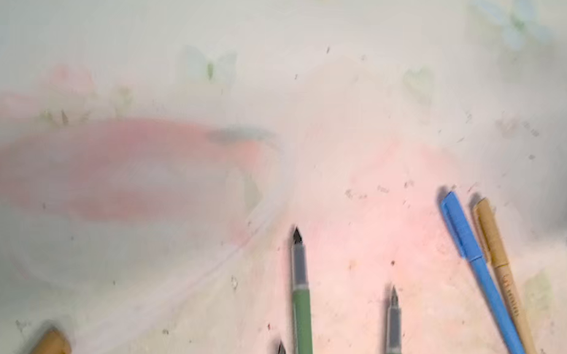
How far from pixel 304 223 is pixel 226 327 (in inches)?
3.27

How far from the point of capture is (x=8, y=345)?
26.4 cm

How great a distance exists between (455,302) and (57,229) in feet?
0.891

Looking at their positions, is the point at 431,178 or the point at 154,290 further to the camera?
the point at 431,178

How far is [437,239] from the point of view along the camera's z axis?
1.056ft

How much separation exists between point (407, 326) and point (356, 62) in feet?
0.749

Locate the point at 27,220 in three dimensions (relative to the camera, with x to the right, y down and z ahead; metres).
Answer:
(-0.145, 0.024, 0.293)

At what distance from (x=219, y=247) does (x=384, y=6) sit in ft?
0.954

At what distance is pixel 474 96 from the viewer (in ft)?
1.294

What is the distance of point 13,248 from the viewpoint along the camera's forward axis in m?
0.285

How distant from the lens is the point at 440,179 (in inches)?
13.63

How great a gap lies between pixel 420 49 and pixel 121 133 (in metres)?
0.280

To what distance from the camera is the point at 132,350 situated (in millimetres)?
268

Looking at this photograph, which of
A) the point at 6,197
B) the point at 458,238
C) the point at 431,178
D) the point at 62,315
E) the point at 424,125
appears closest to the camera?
the point at 62,315

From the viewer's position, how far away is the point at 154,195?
1.012ft

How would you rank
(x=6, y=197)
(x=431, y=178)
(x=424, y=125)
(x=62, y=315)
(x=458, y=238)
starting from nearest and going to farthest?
(x=62, y=315)
(x=6, y=197)
(x=458, y=238)
(x=431, y=178)
(x=424, y=125)

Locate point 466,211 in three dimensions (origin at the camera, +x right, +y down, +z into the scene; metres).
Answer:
(0.160, 0.029, 0.336)

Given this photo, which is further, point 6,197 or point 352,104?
point 352,104

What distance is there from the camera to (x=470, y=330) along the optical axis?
294mm

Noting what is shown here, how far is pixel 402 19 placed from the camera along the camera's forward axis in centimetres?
42.4

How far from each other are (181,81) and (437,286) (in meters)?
0.249

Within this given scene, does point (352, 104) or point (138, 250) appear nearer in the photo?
point (138, 250)

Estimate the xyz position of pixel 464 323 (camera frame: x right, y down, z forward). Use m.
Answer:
(0.140, 0.108, 0.295)
